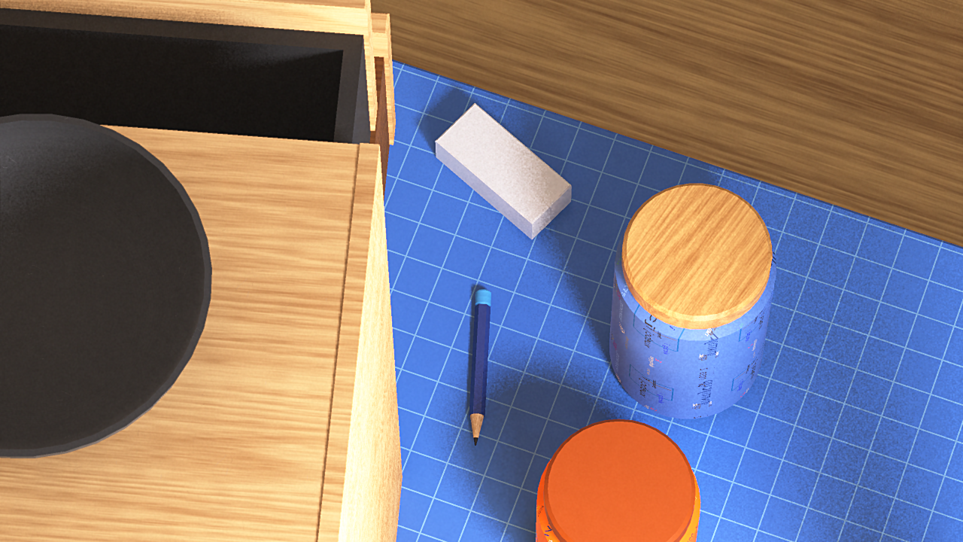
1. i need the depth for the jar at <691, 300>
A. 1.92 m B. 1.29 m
A
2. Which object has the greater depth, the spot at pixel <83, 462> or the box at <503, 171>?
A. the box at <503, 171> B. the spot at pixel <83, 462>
A
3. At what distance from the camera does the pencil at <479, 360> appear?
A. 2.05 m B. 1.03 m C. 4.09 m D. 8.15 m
A
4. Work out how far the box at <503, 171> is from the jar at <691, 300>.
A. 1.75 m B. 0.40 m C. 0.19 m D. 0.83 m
C
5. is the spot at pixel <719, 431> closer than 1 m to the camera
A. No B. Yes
A
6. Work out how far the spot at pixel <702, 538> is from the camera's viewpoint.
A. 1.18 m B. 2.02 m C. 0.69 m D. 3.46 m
B
